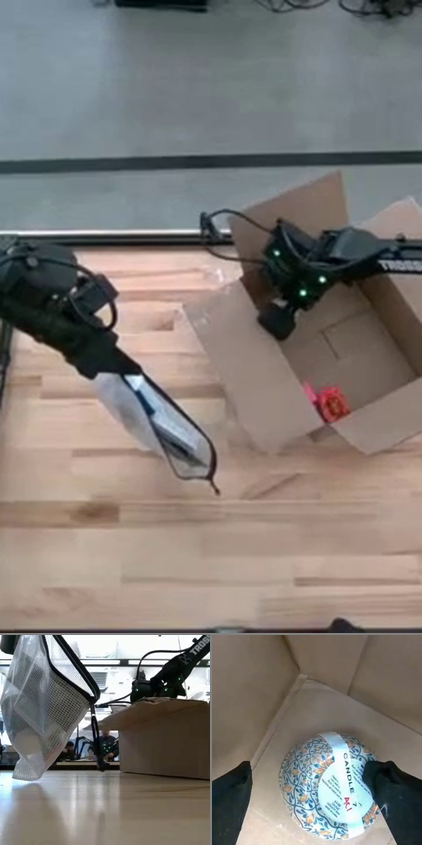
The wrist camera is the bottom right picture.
how much do we shift the wrist sideways to center the fingers on the round patterned candle seen at (328, 783)
Right by 0.7 cm.
To aim straight at the round patterned candle seen at (328, 783), how far up or down in the gripper frame should the gripper travel?
Down by 0.5 cm.
